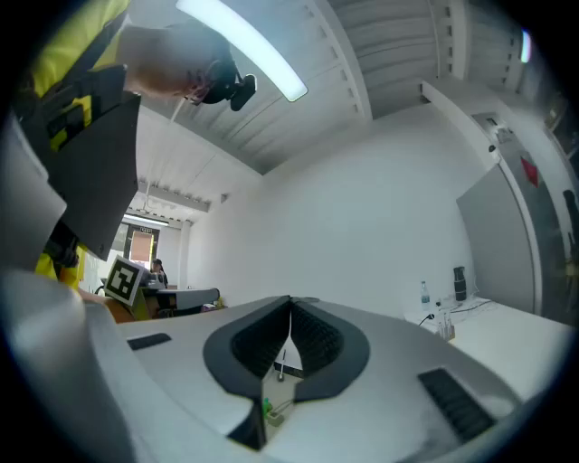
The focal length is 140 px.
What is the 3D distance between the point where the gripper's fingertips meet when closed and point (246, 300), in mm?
1939

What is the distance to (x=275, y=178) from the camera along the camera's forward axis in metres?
1.938

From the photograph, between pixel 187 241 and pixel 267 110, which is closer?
pixel 267 110

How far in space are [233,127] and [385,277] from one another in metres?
2.343

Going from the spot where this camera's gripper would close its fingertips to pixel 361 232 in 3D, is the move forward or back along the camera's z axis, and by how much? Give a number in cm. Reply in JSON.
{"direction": "forward", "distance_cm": 101.9}

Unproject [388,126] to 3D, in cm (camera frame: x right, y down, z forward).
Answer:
(112.0, -117.7, 113.6)

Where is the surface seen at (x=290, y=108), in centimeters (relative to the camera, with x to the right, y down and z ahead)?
(0.5, -143.4, 130.4)

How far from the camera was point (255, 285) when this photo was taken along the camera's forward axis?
1.668m

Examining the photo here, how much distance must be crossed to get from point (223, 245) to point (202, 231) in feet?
4.246

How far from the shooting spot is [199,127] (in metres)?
1.307

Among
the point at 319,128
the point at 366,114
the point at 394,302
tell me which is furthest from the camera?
the point at 319,128

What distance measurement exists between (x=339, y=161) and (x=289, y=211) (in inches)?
32.37

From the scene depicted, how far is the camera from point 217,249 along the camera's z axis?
2.418 m

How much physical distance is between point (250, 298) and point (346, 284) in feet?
4.116

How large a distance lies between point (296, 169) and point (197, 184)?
194.8 cm

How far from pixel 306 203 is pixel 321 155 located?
2.188 feet

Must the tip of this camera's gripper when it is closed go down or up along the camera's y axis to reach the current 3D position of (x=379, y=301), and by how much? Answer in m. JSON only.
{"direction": "down", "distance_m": 0.529}

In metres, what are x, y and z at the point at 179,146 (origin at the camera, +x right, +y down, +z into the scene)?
(-1.630, -1.210, 1.498)

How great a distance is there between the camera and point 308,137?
1712mm

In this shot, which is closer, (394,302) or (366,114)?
(394,302)

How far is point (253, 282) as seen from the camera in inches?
66.70

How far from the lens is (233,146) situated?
1.716 metres

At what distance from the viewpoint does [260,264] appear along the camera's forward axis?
5.586 feet

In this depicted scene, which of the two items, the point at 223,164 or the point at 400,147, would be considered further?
the point at 223,164

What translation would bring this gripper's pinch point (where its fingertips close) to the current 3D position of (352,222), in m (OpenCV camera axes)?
(0.577, -0.118, 1.086)

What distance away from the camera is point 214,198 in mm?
2766

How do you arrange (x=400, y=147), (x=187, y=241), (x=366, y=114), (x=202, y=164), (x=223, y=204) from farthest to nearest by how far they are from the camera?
(x=187, y=241) → (x=223, y=204) → (x=202, y=164) → (x=366, y=114) → (x=400, y=147)
